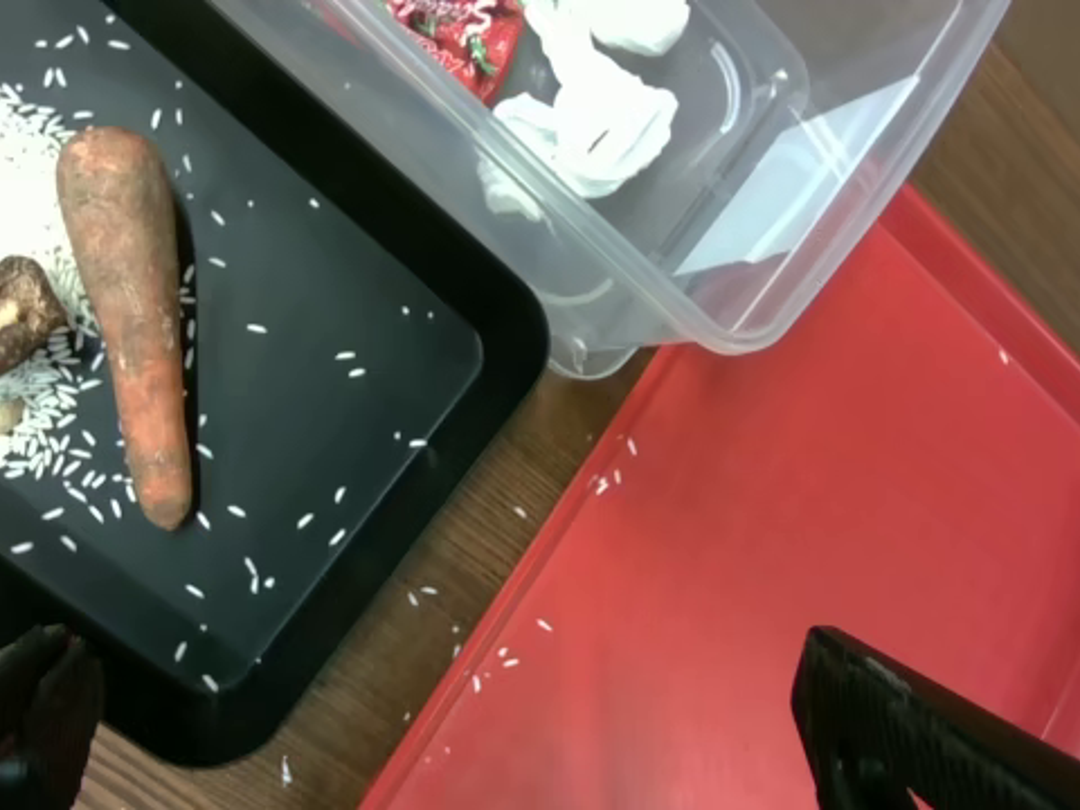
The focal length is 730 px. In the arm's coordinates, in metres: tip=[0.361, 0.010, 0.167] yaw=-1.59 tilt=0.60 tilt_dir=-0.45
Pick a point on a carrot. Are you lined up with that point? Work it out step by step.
Carrot: at (113, 187)
Spot straight below the gripper: (307, 538)
Gap right in the picture ≈ -0.064 m
Gap up in the picture ≈ 0.109 m
Picture right, in the arm's axes = (cos(yaw), sin(yaw)) = (cos(-1.59), sin(-1.59)) = (-0.019, -1.000)
Picture up, in the arm's axes = (-sin(yaw), cos(yaw)) = (1.000, -0.019)
Move = gap right × picture right + gap up × picture up = -0.064 × (-0.019, -1.000) + 0.109 × (1.000, -0.019) = (0.110, 0.062) m
Goal = tip + move = (0.361, 0.010) + (0.110, 0.062) = (0.471, 0.072) m
Length of the move = √(0.110² + 0.062²) = 0.126 m
Lined up (within 0.02 m)? 0.126 ≥ 0.02, so no
